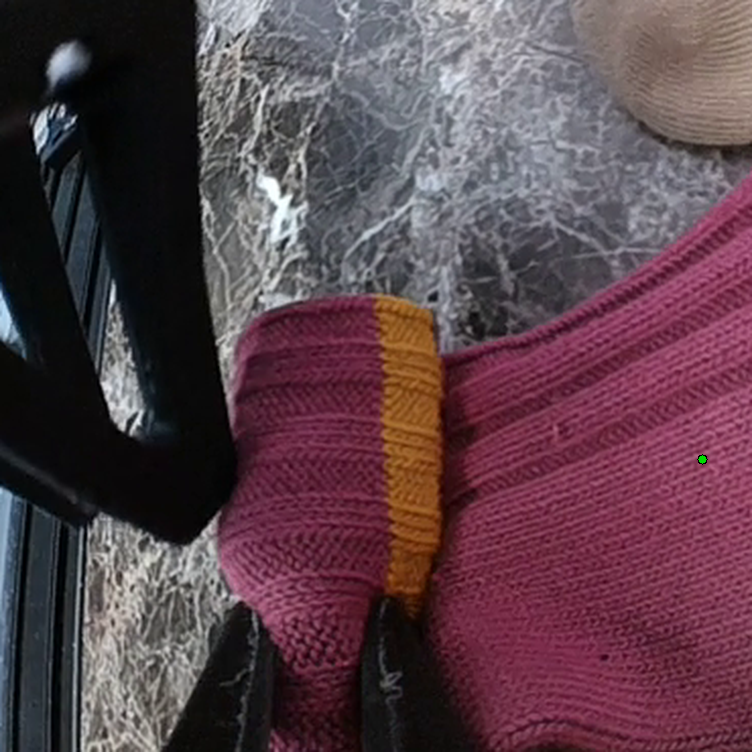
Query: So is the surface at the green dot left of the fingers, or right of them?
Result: right
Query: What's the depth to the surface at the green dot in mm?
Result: 73 mm
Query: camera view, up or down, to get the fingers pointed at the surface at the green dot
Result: up
